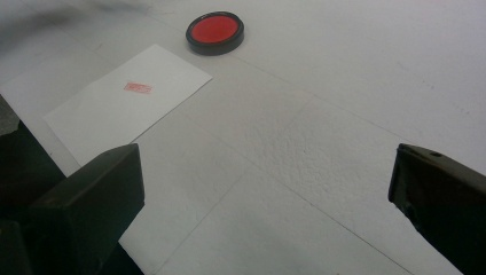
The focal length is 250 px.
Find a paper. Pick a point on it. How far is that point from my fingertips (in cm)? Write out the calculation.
Where the fingertips would meet: at (262, 151), depth ≈ 11.2 cm
Paper: at (99, 122), depth ≈ 24.3 cm
Ahead = object depth - fingertip depth = 24.3 - 11.2 = 13.1 cm
Right of the fingertips ≈ -14.9 cm
Down from the fingertips ≈ -2.1 cm
Total distance = √(ahead² + right² + down²) = √(13.1² + (-14.9)² + (-2.1)²) = 20.0 cm
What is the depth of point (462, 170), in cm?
6.9
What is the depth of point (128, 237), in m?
0.18
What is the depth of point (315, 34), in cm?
28.8
